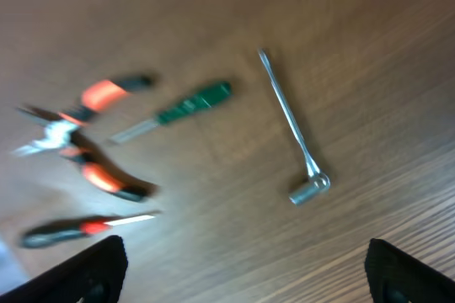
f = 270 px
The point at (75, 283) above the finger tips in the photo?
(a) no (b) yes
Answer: (a)
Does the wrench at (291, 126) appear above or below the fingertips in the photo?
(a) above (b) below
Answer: (a)
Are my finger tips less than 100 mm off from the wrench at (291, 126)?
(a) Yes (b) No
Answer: (b)
